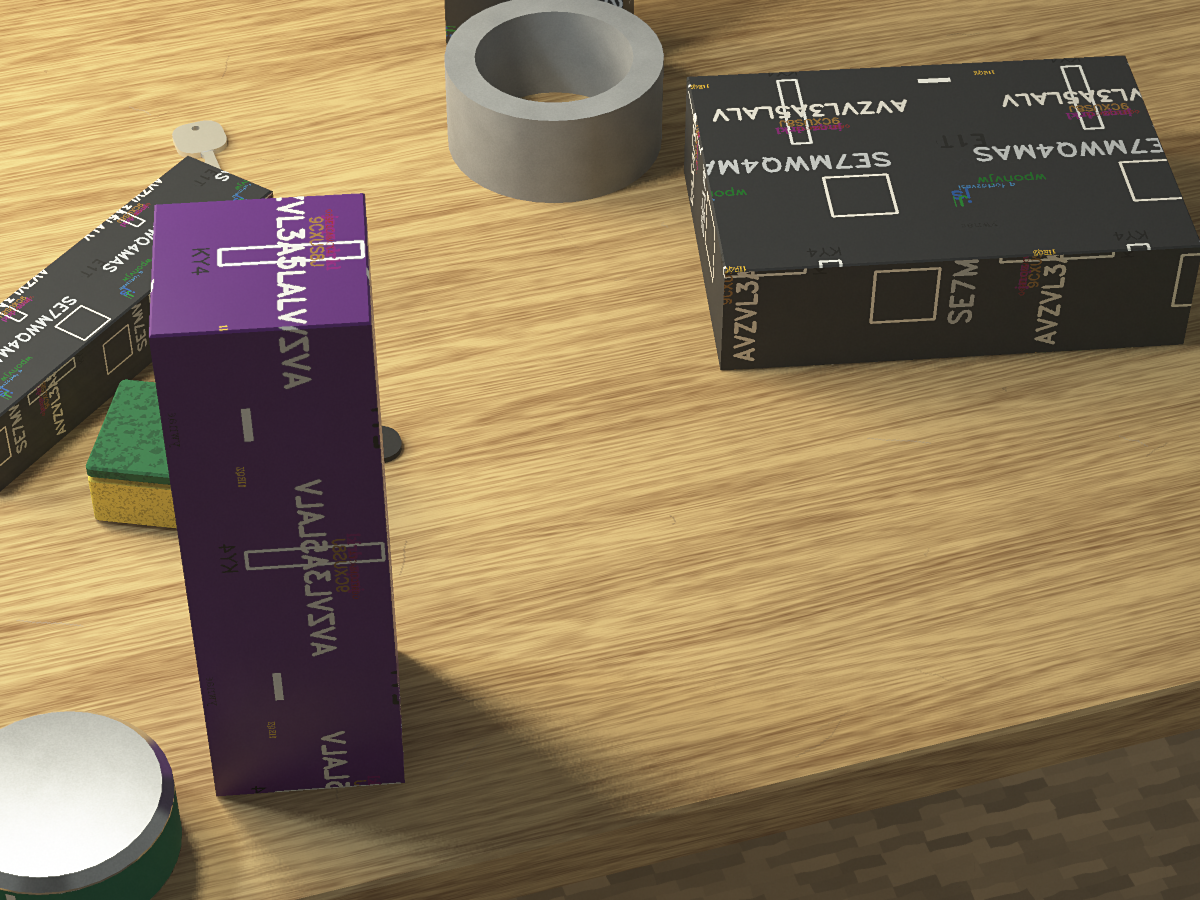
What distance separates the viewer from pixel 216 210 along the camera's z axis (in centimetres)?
90.2

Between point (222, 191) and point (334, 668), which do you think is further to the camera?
point (222, 191)

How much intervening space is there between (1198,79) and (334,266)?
626 mm

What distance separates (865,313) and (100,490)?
33.8 cm

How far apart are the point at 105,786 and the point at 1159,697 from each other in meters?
0.407

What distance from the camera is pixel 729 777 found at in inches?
40.06

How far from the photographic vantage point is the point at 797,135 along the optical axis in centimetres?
122.1

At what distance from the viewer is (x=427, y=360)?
3.916 feet

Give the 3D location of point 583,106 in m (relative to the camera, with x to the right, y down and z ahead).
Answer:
(-0.008, -0.161, 1.253)

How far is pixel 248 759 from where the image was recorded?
99.6cm

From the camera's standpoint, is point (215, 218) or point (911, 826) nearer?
point (215, 218)

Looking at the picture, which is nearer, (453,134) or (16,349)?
(16,349)

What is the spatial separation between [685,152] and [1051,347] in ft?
0.675

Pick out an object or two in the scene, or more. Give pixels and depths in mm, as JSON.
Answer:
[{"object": "key", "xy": [200, 140], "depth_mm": 1308}]

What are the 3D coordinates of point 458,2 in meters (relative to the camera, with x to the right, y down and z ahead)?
(-0.071, -0.223, 1.339)

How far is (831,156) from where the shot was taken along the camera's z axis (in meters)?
1.210

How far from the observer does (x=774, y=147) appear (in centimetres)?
121.5

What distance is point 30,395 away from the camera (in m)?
1.122
